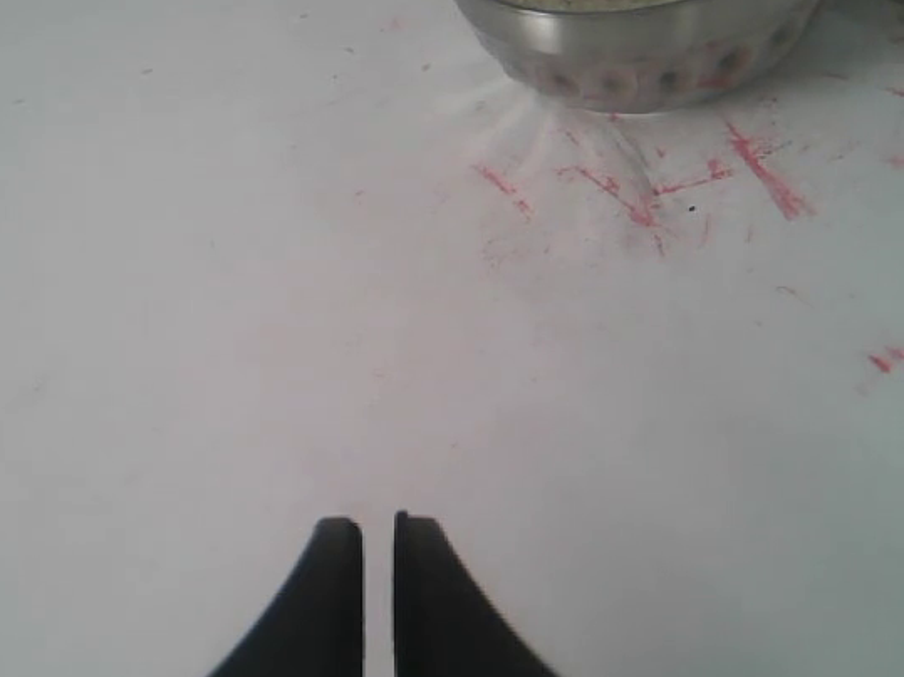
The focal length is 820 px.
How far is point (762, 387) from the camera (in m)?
0.293
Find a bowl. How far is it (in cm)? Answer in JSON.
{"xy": [636, 49], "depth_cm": 30.8}
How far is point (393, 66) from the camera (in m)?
0.444
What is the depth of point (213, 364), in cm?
36.8
